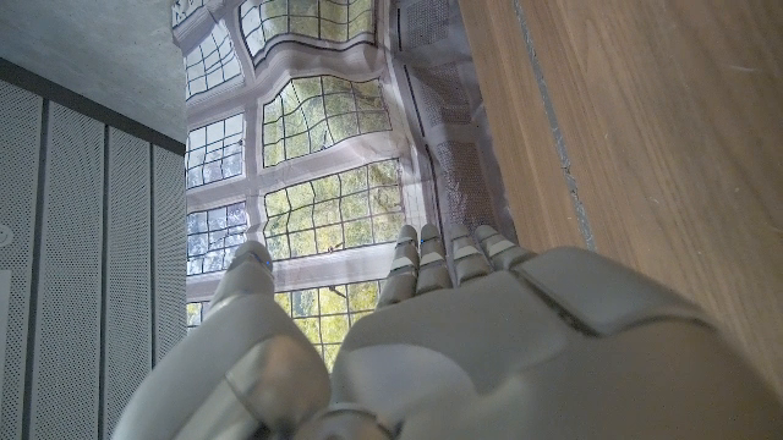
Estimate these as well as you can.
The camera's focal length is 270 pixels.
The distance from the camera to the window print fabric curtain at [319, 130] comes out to 616 mm.
